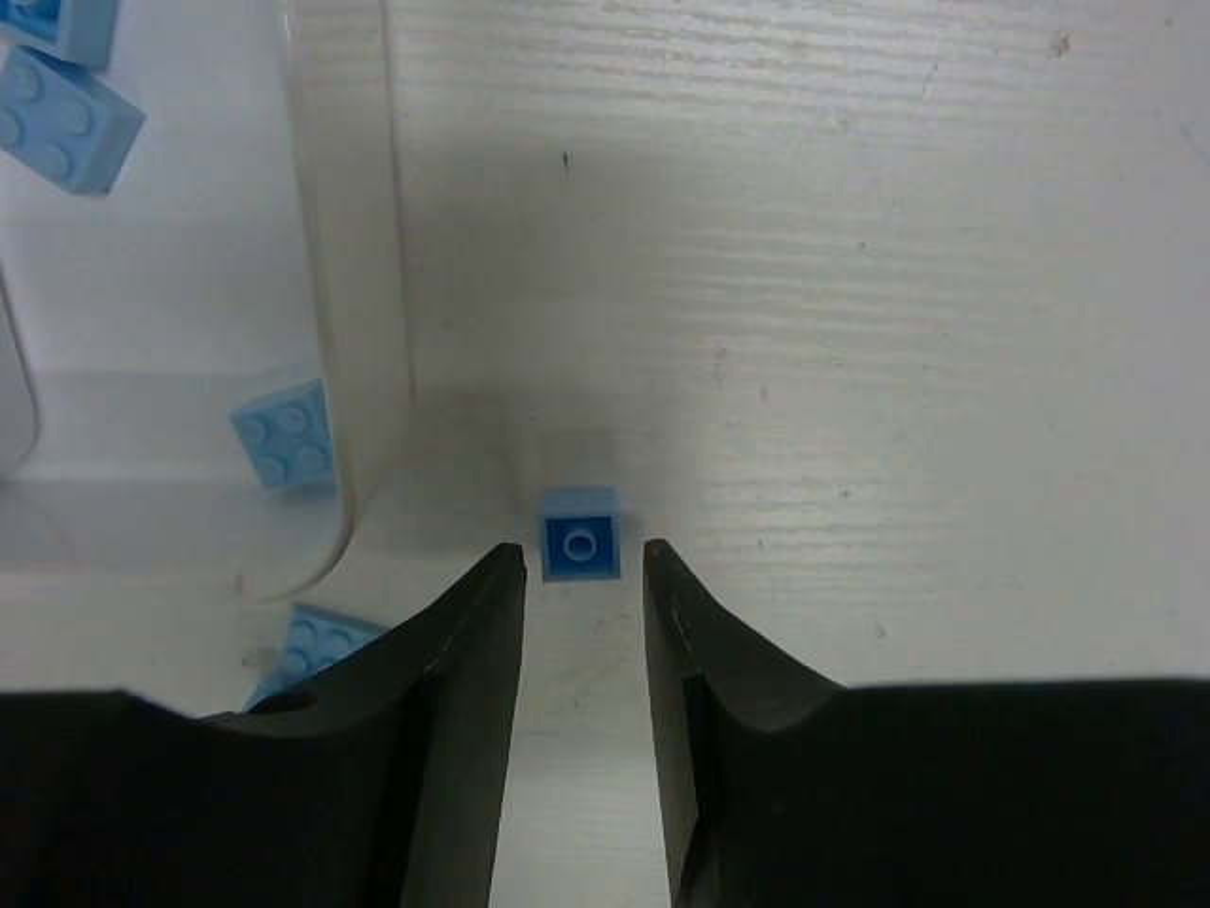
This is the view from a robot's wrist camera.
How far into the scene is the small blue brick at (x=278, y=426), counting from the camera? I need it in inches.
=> 5.4 inches or so.
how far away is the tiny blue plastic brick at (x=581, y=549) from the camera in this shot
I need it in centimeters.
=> It's 15.2 centimeters away.
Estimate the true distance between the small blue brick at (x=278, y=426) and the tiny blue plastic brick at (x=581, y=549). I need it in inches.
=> Around 2.4 inches, point to point.
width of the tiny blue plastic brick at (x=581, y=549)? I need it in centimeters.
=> About 1.6 centimeters across.
